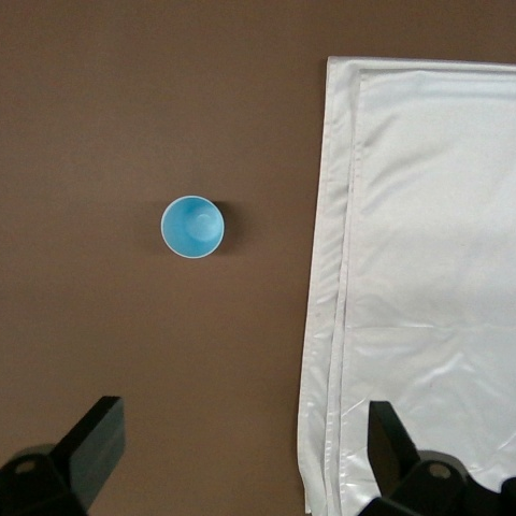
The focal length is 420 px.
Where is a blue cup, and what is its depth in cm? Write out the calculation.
Location: (191, 226)
Opposite edges: (192, 196), (192, 257)
Size in the image = 257 - 196 = 61 px
Real size ~ 8.5 cm
Depth = focal length * real size / size in the image = 420 * 8.5 / 61 = 58.5 cm
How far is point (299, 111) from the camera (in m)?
0.563
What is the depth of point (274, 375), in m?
0.622
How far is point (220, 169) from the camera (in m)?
0.576
